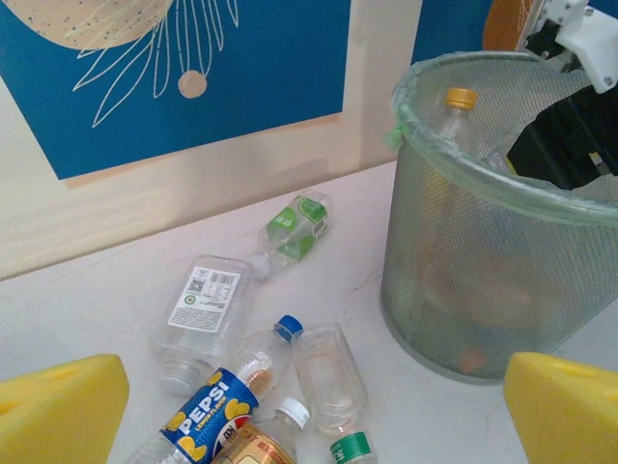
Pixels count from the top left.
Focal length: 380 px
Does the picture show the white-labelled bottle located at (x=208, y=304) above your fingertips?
Yes.

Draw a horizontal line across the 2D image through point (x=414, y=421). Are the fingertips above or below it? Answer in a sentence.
In the 2D image, the fingertips are above point (x=414, y=421).

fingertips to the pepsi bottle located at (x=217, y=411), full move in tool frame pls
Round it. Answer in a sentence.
It's 9 centimeters to the left, 23 centimeters down and 17 centimeters forward in the gripper's frame.

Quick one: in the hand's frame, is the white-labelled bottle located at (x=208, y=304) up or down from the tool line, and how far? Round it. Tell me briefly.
You'd move 20 centimeters down.

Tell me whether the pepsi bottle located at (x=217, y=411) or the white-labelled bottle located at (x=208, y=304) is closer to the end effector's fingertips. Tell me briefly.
That would be the pepsi bottle.

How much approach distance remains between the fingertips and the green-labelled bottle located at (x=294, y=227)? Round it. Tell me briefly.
The green-labelled bottle located at (x=294, y=227): 41 centimeters.

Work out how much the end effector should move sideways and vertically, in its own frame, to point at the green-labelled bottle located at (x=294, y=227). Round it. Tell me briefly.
Shift 2 centimeters to the left and 15 centimeters down.

